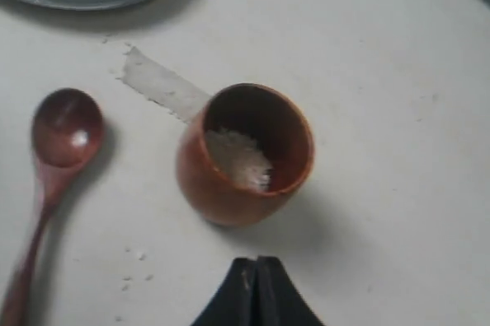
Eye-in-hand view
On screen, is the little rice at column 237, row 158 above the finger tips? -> yes
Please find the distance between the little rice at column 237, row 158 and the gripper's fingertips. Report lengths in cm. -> 15.5
